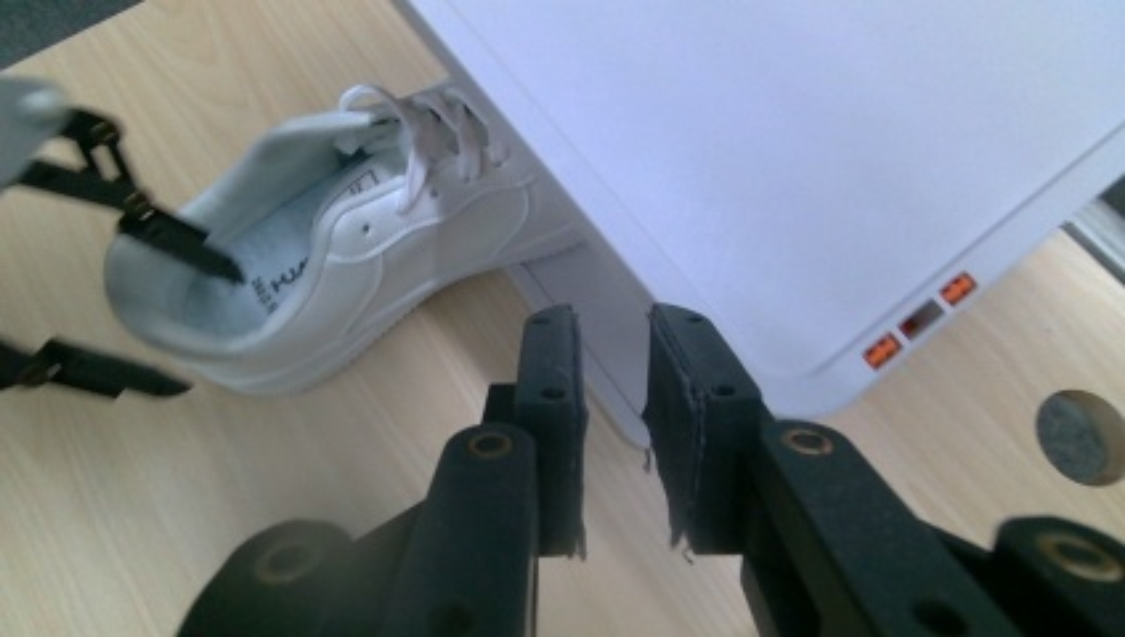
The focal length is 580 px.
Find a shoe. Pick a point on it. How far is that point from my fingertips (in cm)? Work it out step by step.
Where the fingertips would meet: pixel (607, 351), depth ~ 11.2 cm
Shoe: pixel (378, 203), depth ~ 22.6 cm
Ahead = object depth - fingertip depth = 22.6 - 11.2 = 11.4 cm
Right of the fingertips ~ -8.1 cm
Down from the fingertips ~ -5.2 cm
Distance = sqrt(ahead**2 + right**2 + down**2) = sqrt(11.4**2 + (-8.1)**2 + (-5.2)**2) = 14.9 cm
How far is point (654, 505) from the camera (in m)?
0.290
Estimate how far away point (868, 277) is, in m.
0.142
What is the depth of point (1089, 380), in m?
0.311
